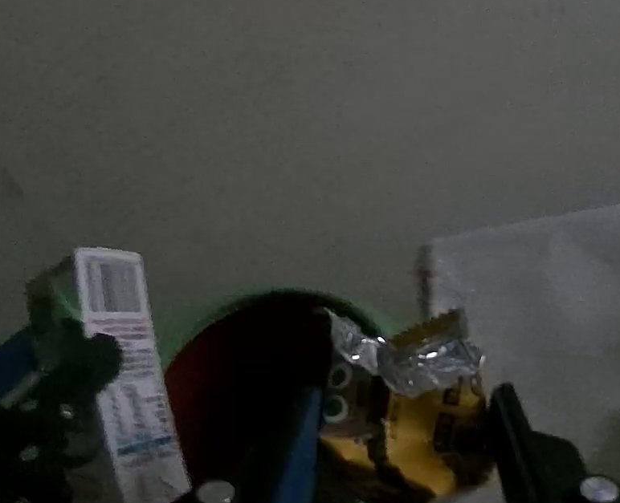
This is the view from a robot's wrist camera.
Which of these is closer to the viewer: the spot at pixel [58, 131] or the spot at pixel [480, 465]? the spot at pixel [480, 465]
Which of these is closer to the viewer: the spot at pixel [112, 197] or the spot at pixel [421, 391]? the spot at pixel [421, 391]
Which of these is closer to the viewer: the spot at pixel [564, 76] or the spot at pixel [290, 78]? the spot at pixel [290, 78]
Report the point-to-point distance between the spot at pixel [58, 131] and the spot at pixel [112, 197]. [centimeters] about 8.6 cm
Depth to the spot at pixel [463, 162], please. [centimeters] about 54.8 cm
